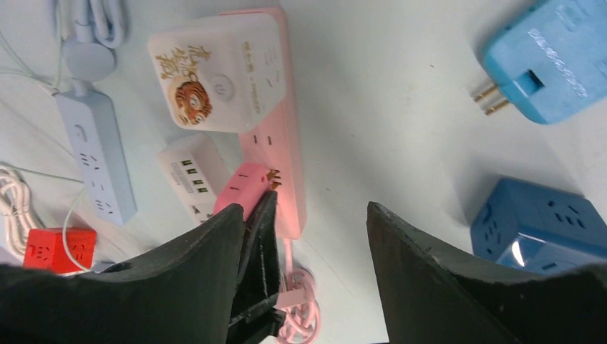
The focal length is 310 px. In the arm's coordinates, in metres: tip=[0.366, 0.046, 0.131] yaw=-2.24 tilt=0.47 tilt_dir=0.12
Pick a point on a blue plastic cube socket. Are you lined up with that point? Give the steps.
Blue plastic cube socket: at (545, 55)
Where the gripper would land: (356, 120)
Gap right in the image: about 0.105 m
Gap up in the image: about 0.059 m
Image right, in the arm's axes = (cos(yaw), sin(yaw)) = (cos(-2.24), sin(-2.24)) = (-0.620, -0.784)
Image up, in the arm's axes = (-sin(yaw), cos(yaw)) = (0.784, -0.620)
Move = gap right * image right + gap up * image up = 0.105 * (-0.620, -0.784) + 0.059 * (0.784, -0.620) = (-0.019, -0.119) m
New position = tip + move = (0.366, 0.046) + (-0.019, -0.119) = (0.347, -0.073) m
Length of the move = sqrt((-0.019)^2 + (-0.119)^2) = 0.121 m
Lined up (within 0.02 m)? 0.121 >= 0.02, so no
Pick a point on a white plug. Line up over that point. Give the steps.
White plug: at (215, 55)
Where the gripper would land: (356, 120)
Gap right in the image: about -0.056 m
Gap up in the image: about 0.063 m
Image right, in the arm's axes = (cos(yaw), sin(yaw)) = (cos(-2.24), sin(-2.24)) = (-0.620, -0.784)
Image up, in the arm's axes = (-sin(yaw), cos(yaw)) = (0.784, -0.620)
Move = gap right * image right + gap up * image up = -0.056 * (-0.620, -0.784) + 0.063 * (0.784, -0.620) = (0.084, 0.005) m
New position = tip + move = (0.366, 0.046) + (0.084, 0.005) = (0.450, 0.051) m
Length of the move = sqrt(0.084^2 + 0.005^2) = 0.084 m
Lined up already (within 0.02 m)? 0.084 >= 0.02, so no
